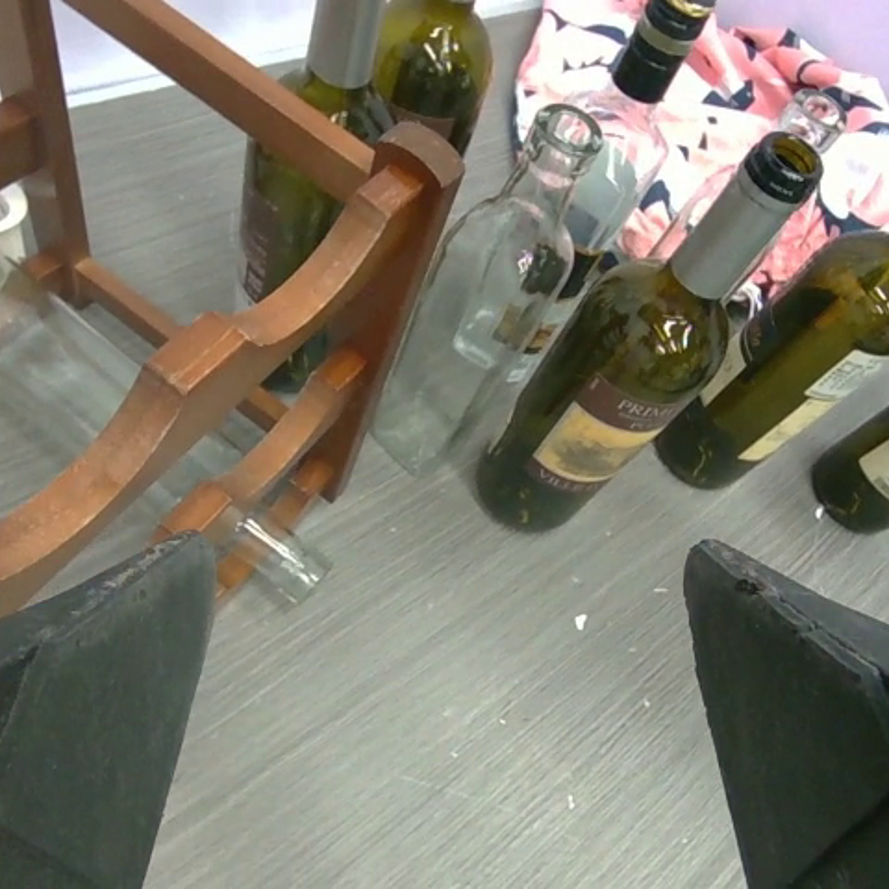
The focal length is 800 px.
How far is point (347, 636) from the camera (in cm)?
46.0
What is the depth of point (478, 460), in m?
0.540
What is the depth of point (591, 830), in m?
0.446
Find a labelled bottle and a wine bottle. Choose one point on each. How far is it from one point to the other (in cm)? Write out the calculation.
Labelled bottle: at (630, 362), depth ≈ 36.8 cm
Wine bottle: at (849, 315), depth ≈ 42.6 cm
Offset across the image ≈ 13.4 cm
Depth offset = 42.6 - 36.8 = 5.8 cm
Distance = √(offset across the image² + depth offset²) = √(13.4² + 5.8²) = 14.6 cm
